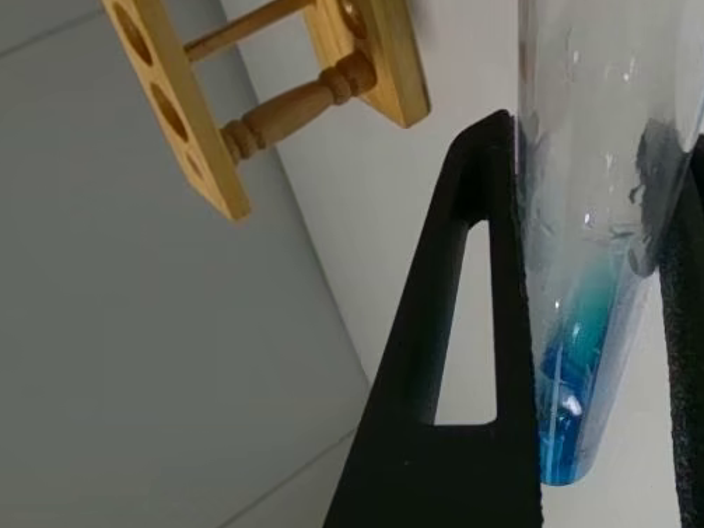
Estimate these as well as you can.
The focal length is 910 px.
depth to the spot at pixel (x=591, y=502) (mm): 445
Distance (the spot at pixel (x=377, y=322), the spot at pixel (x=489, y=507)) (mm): 567
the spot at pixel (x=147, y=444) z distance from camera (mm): 686
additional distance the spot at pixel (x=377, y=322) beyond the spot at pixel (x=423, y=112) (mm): 291
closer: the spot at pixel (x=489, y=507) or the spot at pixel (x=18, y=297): spot at pixel (x=489, y=507)
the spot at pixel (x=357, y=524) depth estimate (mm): 77
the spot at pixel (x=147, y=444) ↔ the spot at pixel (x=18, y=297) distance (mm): 159
